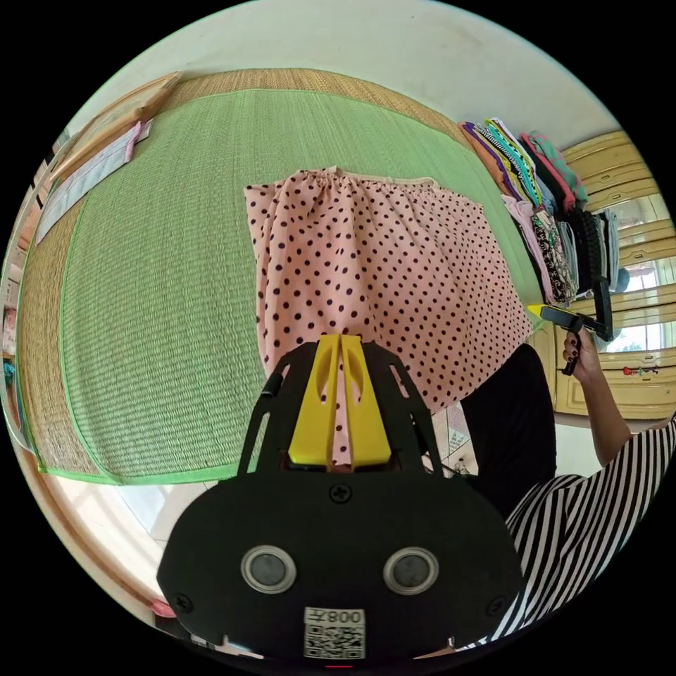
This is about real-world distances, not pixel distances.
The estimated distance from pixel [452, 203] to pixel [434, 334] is 296 mm.
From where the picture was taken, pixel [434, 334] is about 253 mm away.
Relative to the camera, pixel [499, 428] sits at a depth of 321 mm.
